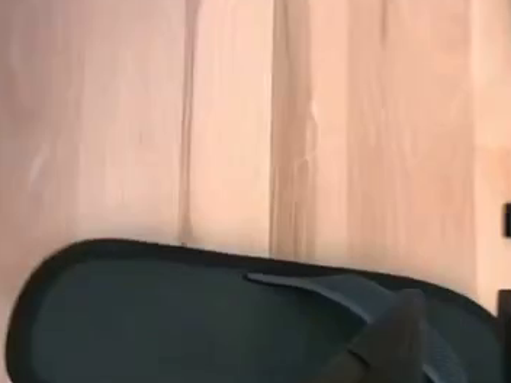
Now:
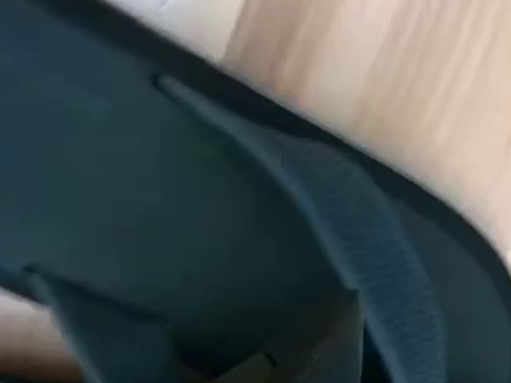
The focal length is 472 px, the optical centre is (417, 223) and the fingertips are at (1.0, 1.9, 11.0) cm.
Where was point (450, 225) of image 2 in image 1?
[436, 294]
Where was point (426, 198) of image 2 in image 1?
[413, 283]
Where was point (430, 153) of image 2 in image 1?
[401, 256]
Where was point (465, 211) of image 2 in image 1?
[439, 282]
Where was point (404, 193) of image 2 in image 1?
[399, 286]
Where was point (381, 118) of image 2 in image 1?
[363, 248]
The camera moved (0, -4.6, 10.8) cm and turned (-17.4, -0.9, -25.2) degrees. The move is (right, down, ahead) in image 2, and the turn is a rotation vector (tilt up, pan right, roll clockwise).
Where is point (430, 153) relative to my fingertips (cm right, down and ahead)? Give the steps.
In image 1: (401, 256)
Lens distortion: small
With the camera's turn undone = (401, 256) rotated by (17.4, 0.9, 25.2) degrees = (427, 107)
Parallax in y = 107 − 153 = -46 px
Pixels from centre = 107 − 223 = -116 px
Depth = (focal length × move down − pixels from centre × move ahead) ÷ parallax = (472 × (-4.6) − (-116) × 10.8) ÷ (-46) = (-2171.2 − (-1252.8)) ÷ (-46) = -918.4 ÷ (-46) = 20.0 cm
Right of the camera = (x − centre x) × depth ÷ focal length = (430 − 417) × 20.0 ÷ 472 = 0.6 cm
Down from the camera = (y − centre y) × depth ÷ focal length = (153 − 223) × 20.0 ÷ 472 = -3.0 cm
From the fingertips = (right, down, depth) − fingertips = (0.6, -3.0, 20.0) − (1.0, 1.9, 11.0) = (-0.4, -4.9, 9.0) cm
Between the fingers? no
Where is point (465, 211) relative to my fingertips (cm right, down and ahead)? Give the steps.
In image 1: (439, 282)
Lens distortion: small
With the camera's turn undone = (439, 282) rotated by (17.4, 0.9, 25.2) degrees = (450, 148)
Parallax in y = 148 − 211 = -63 px
Pixels from centre = 148 − 223 = -75 px
Depth = (focal length × move down − pixels from centre × move ahead) ÷ parallax = (472 × (-4.6) − (-75) × 10.8) ÷ (-63) = (-2171.2 − (-810)) ÷ (-63) = -1361.2 ÷ (-63) = 21.6 cm
Right of the camera = (x − centre x) × depth ÷ focal length = (465 − 417) × 21.6 ÷ 472 = 2.2 cm
Down from the camera = (y − centre y) × depth ÷ focal length = (211 − 223) × 21.6 ÷ 472 = -0.5 cm
From the fingertips = (right, down, depth) − fingertips = (2.2, -0.5, 21.6) − (1.0, 1.9, 11.0) = (1.2, -2.4, 10.6) cm
Between the fingers? no
